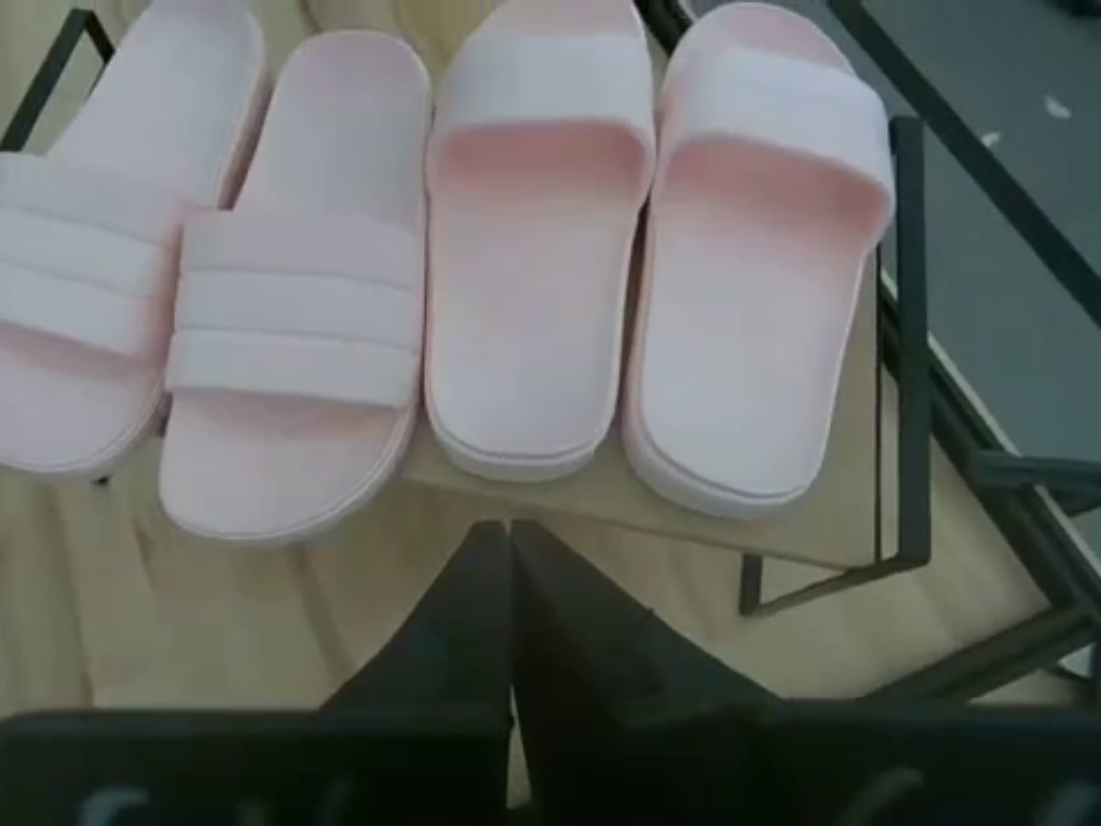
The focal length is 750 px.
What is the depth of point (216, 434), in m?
0.291
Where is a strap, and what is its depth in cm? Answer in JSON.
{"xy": [301, 285], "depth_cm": 28.3}
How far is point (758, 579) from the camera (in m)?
0.436
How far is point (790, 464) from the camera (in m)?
0.276
